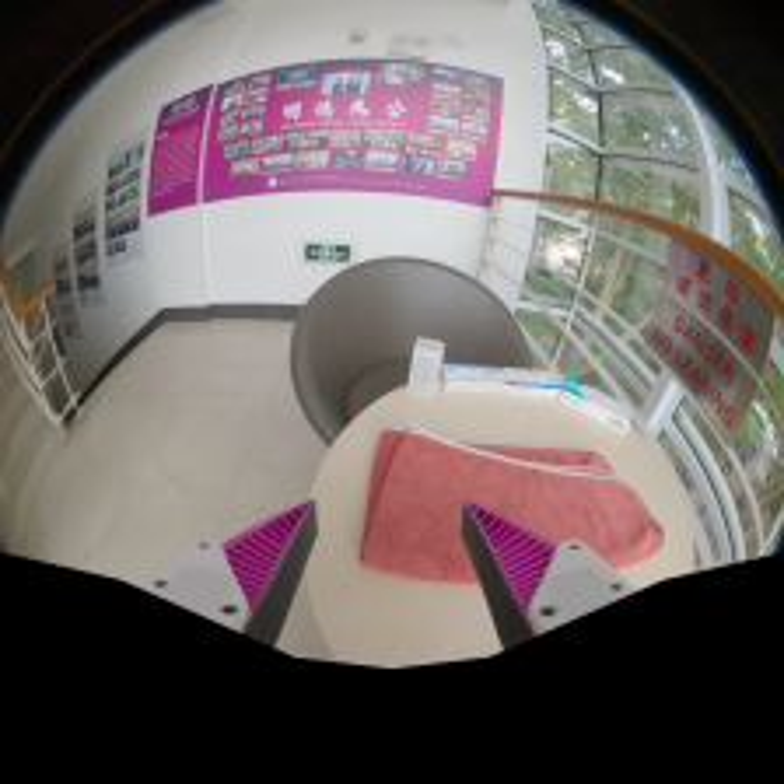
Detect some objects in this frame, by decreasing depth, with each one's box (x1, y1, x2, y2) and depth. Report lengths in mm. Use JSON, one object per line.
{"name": "green exit sign", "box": [304, 245, 350, 262], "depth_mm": 2038}
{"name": "gray chair", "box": [290, 259, 532, 444], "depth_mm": 1006}
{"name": "small white box", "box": [504, 368, 560, 399], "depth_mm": 508}
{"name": "small white box", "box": [444, 364, 504, 392], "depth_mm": 494}
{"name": "long white box", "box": [444, 364, 560, 396], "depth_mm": 494}
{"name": "small white box", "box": [560, 378, 630, 430], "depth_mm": 489}
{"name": "small white box", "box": [410, 340, 444, 396], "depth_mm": 451}
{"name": "red towel", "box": [360, 430, 665, 584], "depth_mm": 303}

